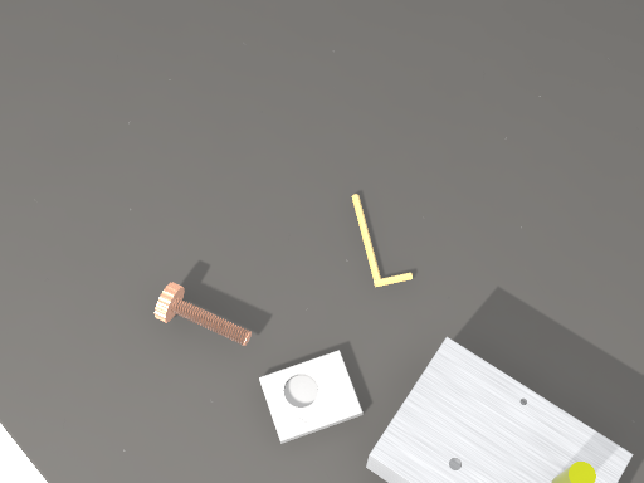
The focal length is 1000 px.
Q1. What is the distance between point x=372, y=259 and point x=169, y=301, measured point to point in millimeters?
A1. 154

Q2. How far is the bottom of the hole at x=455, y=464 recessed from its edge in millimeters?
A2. 5

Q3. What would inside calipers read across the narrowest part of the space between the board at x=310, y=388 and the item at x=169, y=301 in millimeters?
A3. 25

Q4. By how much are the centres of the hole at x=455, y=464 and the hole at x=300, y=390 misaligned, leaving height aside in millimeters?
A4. 117

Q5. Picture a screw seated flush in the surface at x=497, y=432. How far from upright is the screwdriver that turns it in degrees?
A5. 0

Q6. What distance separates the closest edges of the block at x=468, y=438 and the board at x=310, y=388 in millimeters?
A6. 22

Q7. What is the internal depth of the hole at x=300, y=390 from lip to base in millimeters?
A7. 5

